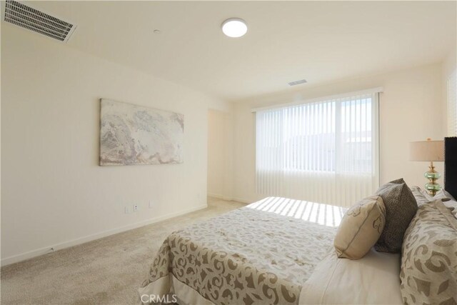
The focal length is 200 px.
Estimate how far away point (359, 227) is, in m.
1.099
